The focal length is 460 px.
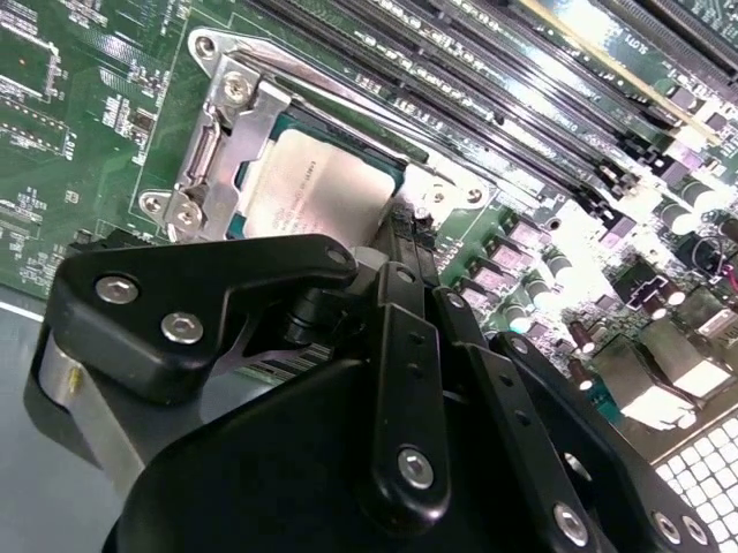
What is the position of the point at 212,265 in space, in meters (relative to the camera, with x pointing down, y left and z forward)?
(-0.002, 0.030, 0.088)

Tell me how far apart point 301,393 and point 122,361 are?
0.03m

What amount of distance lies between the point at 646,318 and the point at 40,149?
229 millimetres

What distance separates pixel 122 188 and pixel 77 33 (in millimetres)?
46

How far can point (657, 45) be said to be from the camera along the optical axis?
127 mm

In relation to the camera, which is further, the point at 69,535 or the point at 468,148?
the point at 69,535

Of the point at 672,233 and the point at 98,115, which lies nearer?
the point at 98,115

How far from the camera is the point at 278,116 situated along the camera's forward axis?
0.438ft

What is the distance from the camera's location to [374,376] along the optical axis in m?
0.08

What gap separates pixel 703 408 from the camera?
17.0cm

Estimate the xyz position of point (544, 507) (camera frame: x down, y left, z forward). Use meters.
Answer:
(0.033, -0.025, 0.064)

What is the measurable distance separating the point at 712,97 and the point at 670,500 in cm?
11.7

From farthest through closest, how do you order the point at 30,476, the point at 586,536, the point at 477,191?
1. the point at 30,476
2. the point at 477,191
3. the point at 586,536

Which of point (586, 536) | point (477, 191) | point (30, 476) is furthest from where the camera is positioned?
point (30, 476)

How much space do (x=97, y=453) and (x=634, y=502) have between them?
9.0 cm

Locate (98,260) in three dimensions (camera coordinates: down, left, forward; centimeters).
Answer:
(-0.2, 4.4, 7.5)

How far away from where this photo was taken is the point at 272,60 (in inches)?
5.08

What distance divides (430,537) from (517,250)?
0.385 feet

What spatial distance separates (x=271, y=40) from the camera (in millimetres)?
127

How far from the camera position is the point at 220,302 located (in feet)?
0.26

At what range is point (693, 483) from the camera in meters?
0.17

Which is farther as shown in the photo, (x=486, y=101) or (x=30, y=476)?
(x=30, y=476)

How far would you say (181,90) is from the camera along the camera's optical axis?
0.444 feet
